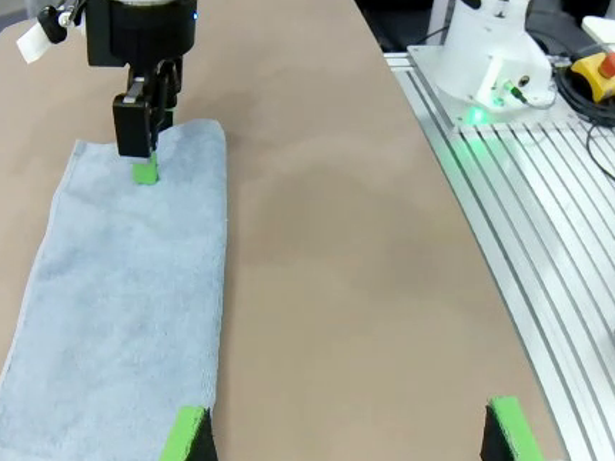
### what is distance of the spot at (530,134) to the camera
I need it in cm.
76.1 centimeters

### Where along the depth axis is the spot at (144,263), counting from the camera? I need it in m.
0.418 meters

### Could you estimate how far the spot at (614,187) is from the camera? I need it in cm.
69.2 centimeters

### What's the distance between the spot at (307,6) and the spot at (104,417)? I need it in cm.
63.3 centimeters

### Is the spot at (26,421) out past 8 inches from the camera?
yes

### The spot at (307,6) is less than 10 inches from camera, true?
no

